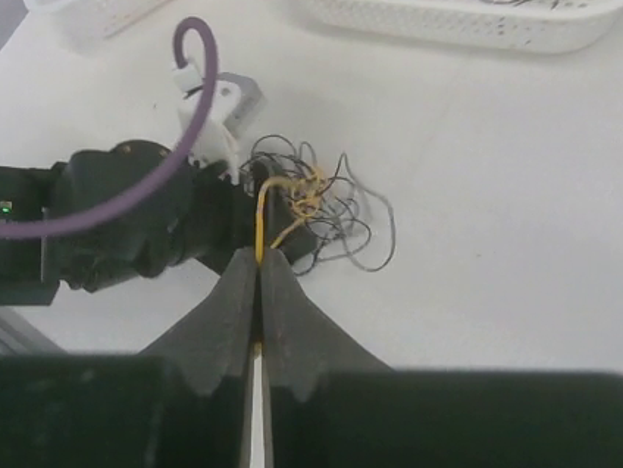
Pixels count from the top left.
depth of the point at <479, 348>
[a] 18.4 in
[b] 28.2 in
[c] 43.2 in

a

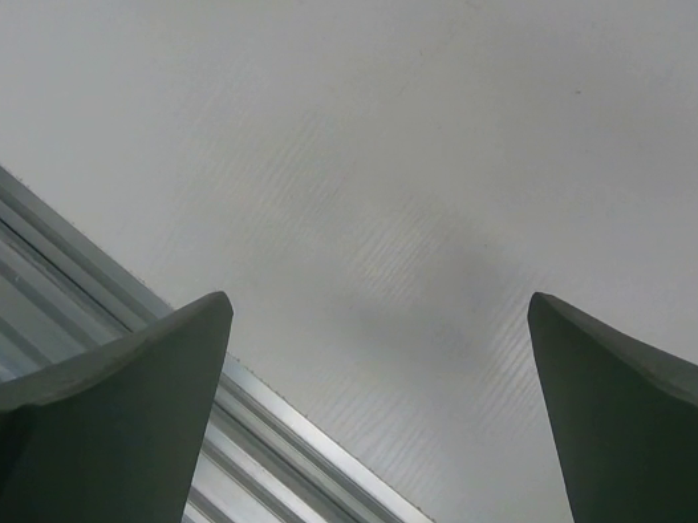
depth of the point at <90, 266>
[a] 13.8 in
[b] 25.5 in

a

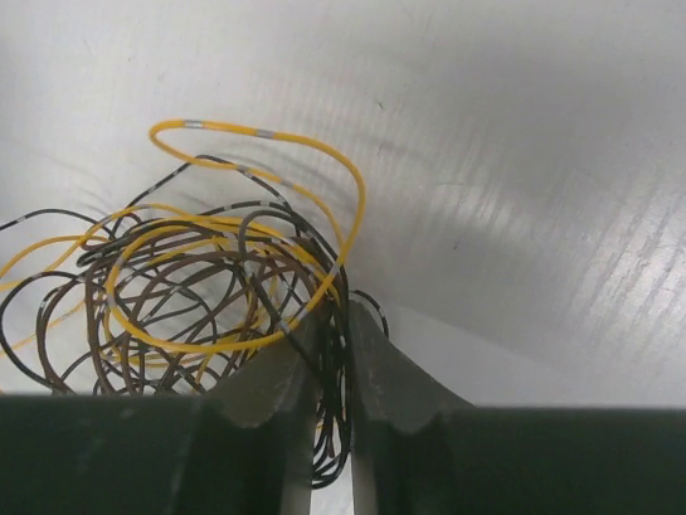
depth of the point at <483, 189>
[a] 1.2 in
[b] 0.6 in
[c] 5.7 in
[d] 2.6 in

c

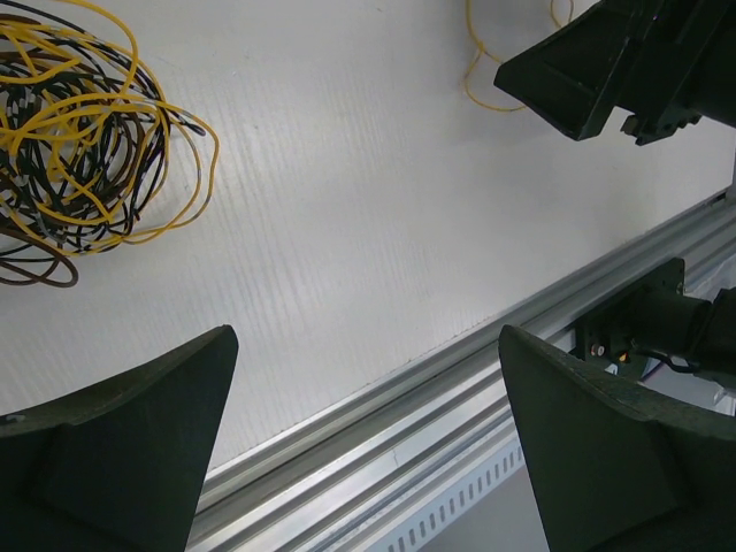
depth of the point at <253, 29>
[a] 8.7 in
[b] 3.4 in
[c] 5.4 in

a

